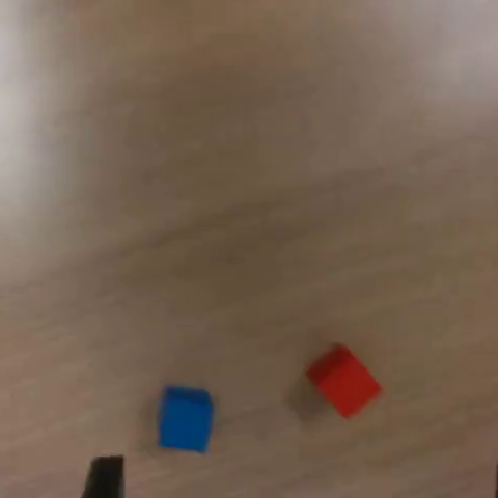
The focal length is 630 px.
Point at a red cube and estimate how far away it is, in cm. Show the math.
Position in the image: (338, 374)
Opposite edges: (323, 356), (365, 404)
Apparent span = √((365 − 323)² + (404 − 356)²) = 64 px
Actual span ≈ 3.5 cm
Distance from the camera = focal length × actual span ÷ apparent span = 630 × 3.5 ÷ 64 = 34.5 cm
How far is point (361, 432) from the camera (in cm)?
36.3
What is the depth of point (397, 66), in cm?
34.4
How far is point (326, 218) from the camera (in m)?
0.351
